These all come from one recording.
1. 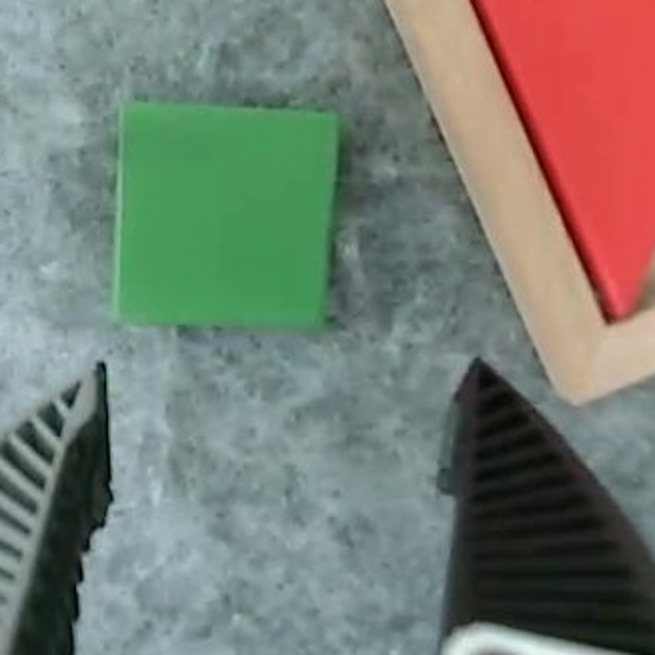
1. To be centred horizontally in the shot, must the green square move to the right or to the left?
right
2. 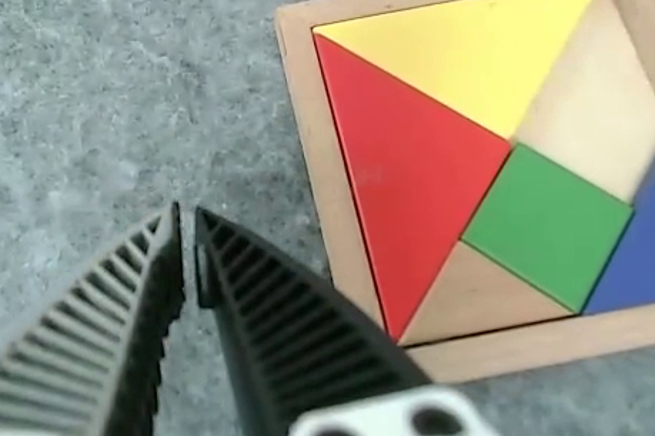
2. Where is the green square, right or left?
right
